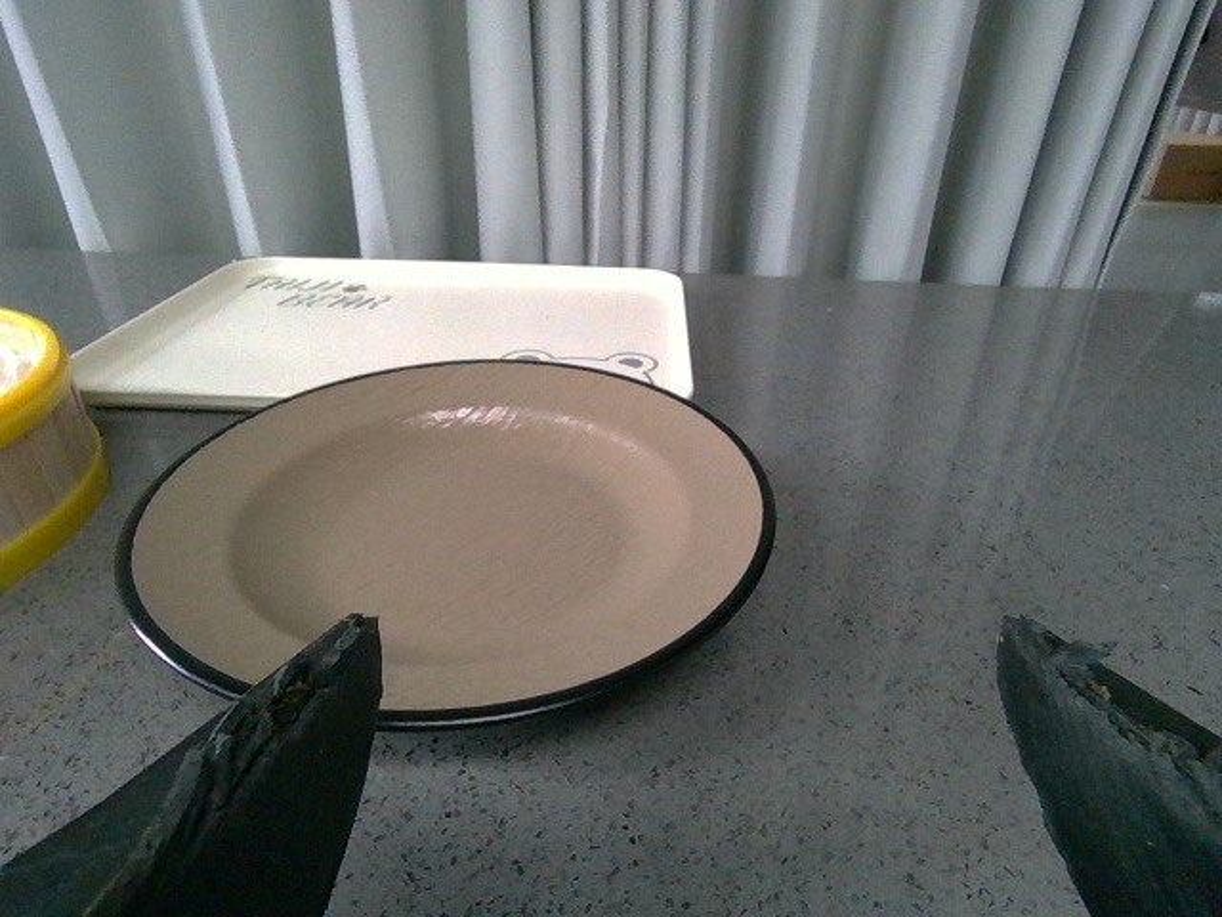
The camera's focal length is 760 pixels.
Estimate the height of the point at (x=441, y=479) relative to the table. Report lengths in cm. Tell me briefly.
It's 2.4 cm up.
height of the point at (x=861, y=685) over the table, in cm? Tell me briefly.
Its height is 0.0 cm.
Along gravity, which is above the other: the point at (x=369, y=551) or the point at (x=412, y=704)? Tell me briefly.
The point at (x=412, y=704) is higher.
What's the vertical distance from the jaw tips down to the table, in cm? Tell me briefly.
I'd estimate 12.6 cm.
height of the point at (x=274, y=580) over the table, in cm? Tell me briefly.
Its height is 2.8 cm.
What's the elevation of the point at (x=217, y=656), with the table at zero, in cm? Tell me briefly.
It's 4.8 cm up.
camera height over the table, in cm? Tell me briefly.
It's 19.6 cm up.
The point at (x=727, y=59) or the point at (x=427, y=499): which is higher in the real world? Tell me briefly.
It's the point at (x=727, y=59).
